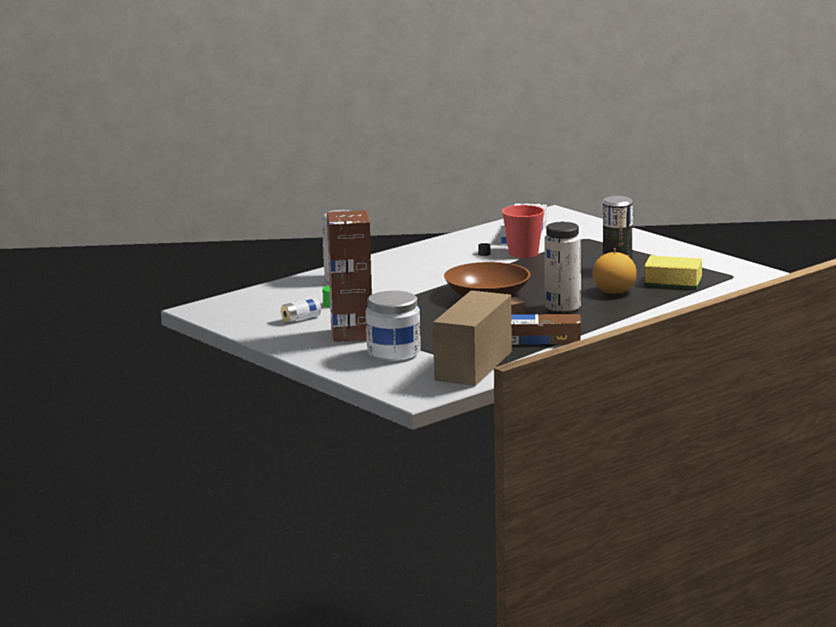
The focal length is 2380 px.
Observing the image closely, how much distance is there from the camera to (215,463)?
5920mm

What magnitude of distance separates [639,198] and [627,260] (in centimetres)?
368.4

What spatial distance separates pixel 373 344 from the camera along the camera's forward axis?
3.82 metres

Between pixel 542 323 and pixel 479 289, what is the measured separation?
20.9 centimetres

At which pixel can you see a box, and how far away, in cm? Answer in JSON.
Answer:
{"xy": [472, 337], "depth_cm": 367.6}

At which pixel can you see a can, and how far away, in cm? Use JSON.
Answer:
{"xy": [617, 225], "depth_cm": 417.3}

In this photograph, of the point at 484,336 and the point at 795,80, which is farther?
the point at 795,80

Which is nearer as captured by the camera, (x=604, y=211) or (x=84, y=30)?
(x=604, y=211)

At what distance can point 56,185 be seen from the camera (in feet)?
25.04

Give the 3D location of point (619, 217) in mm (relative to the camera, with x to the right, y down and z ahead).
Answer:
(353, -168, 4168)

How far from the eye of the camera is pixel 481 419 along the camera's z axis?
20.226 feet

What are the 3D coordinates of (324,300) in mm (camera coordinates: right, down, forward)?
(-161, -22, 4084)

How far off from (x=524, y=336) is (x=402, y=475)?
199.7cm

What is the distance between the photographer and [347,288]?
3881mm

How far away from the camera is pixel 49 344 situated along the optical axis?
6.80 m

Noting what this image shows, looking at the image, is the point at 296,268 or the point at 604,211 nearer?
the point at 604,211

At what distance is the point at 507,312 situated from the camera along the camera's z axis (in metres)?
3.80

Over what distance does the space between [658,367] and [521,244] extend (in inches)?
29.61

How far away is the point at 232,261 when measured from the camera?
750.3 cm
